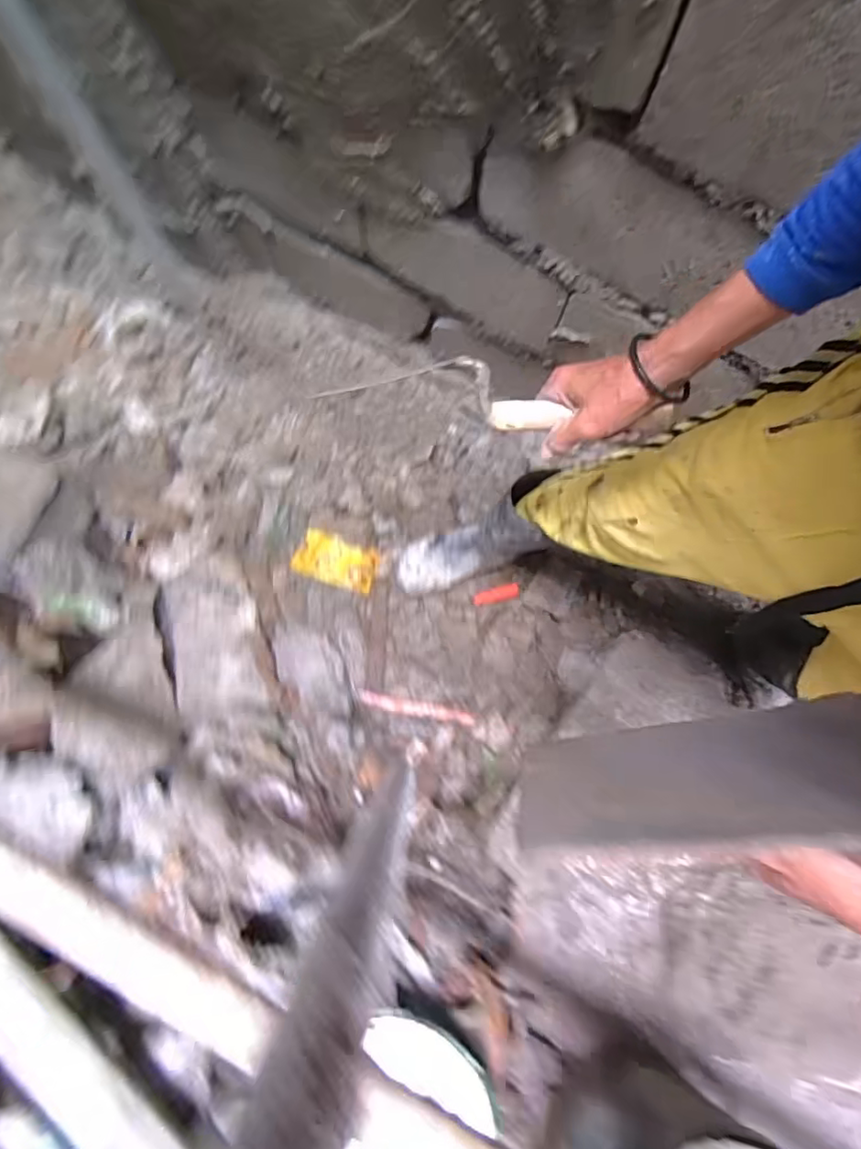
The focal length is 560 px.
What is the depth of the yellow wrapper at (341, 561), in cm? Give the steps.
Endpoints: (297, 547), (376, 577)
Actual span ≈ 18.5 cm
Span in the image = √((376 − 297)² + (577 − 547)²) = 85 px
Distance = focal length × actual span ÷ span in the image = 560 × 18.5 ÷ 85 = 121.9 cm
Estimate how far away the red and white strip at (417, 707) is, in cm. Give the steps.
Endpoints: (358, 698), (476, 721)
Actual span ≈ 23.8 cm
Span in the image = √((476 − 358)² + (721 − 698)²) = 120 px
Distance = focal length × actual span ÷ span in the image = 560 × 23.8 ÷ 120 = 111.1 cm
